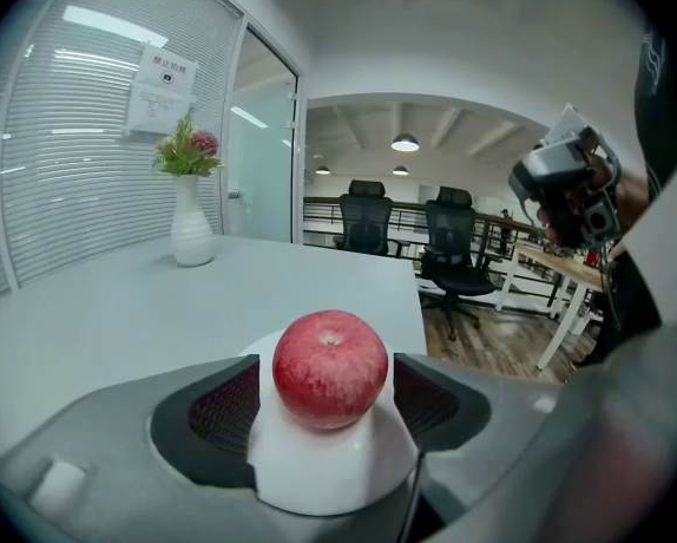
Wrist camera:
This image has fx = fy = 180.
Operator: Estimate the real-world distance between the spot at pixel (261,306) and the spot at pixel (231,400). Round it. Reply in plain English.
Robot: As the crow flies, the spot at pixel (261,306) to the spot at pixel (231,400) is 0.19 m.
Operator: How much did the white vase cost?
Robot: Can't tell from the photo.
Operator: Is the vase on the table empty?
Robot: No, it holds flowers.
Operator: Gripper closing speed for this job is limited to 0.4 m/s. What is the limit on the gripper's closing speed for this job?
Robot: The gripper's closing speed is limited to 0.4 m/s.
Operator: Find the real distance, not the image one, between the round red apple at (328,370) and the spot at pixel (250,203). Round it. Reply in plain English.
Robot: The segment joining the round red apple at (328,370) and the spot at pixel (250,203) has a length of 1.96 m.
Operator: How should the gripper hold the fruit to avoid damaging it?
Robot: Gently, with light, even pressure.
